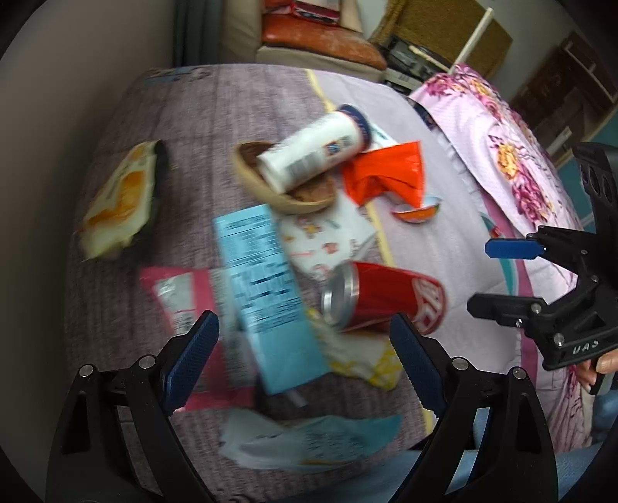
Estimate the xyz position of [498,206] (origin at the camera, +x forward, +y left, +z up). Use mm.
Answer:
(493, -556, 128)

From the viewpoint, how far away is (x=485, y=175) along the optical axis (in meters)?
0.507

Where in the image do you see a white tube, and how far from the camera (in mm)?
(313, 154), 196 mm

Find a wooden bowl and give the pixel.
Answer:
[286, 193]

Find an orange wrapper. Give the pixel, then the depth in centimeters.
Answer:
[386,174], 22.9 centimeters

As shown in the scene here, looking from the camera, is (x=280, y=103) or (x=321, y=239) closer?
(x=321, y=239)

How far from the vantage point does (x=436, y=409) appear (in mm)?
57

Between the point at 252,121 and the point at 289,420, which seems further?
the point at 252,121

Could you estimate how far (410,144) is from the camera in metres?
0.233

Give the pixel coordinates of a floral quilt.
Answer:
[513, 154]

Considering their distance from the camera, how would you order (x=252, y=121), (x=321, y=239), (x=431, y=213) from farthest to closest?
(x=252, y=121)
(x=431, y=213)
(x=321, y=239)

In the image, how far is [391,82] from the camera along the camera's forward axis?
1185mm

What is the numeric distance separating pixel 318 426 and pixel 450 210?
0.331 metres

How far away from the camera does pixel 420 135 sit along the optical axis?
0.376 meters

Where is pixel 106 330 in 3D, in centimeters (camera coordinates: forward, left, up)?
(13.9, 16.4, -6.5)

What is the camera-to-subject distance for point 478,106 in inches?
20.26

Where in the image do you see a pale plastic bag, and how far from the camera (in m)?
(309, 441), 0.124 m

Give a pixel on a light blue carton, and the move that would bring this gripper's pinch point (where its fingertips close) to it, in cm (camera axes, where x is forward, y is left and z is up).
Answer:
[267,293], offset (0.7, 2.1, 1.0)

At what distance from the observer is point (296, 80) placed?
0.338m

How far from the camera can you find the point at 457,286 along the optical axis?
25.2cm

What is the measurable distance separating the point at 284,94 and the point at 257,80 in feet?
0.194

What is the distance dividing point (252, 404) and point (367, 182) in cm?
22.4

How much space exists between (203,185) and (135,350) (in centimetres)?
16.5
